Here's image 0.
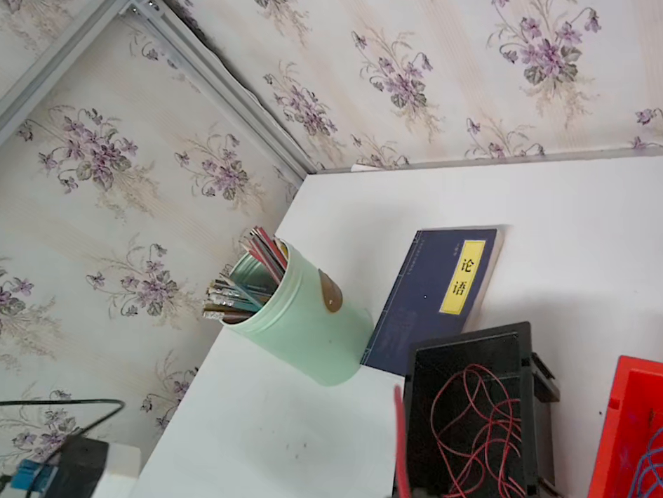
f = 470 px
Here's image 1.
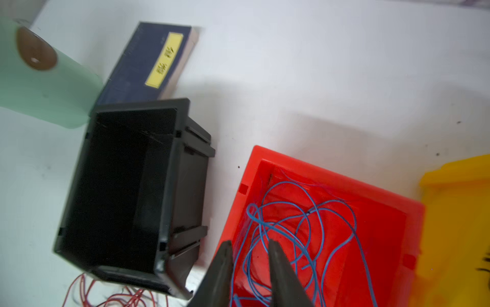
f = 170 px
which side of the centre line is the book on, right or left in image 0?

right

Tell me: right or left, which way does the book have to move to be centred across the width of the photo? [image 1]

right

